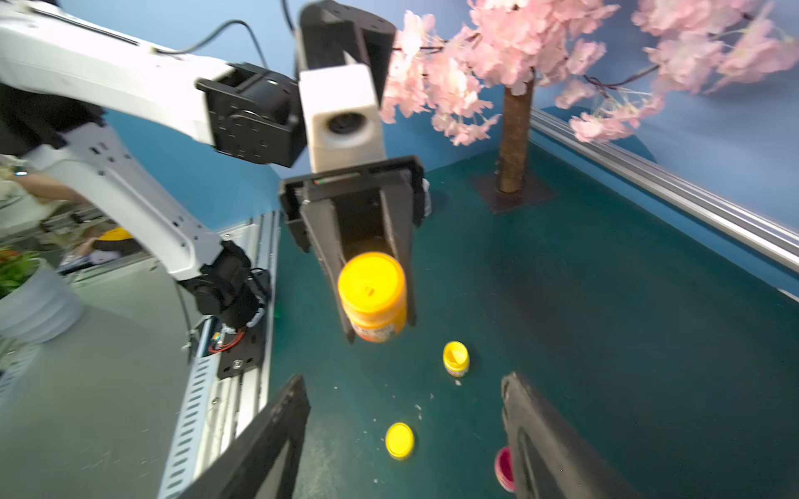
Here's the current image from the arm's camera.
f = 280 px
How long would a straight line from the lid at pixel <400, 433> to the orange-yellow paint pot at pixel <373, 292> be? 29.7 cm
What does the orange-yellow paint pot at pixel <373, 292> measure across? 3.0 cm
Estimate depth: the lid at pixel <400, 433>. 34.5 cm
Need depth of the orange-yellow paint pot at pixel <373, 292> from the camera. 13.0 cm
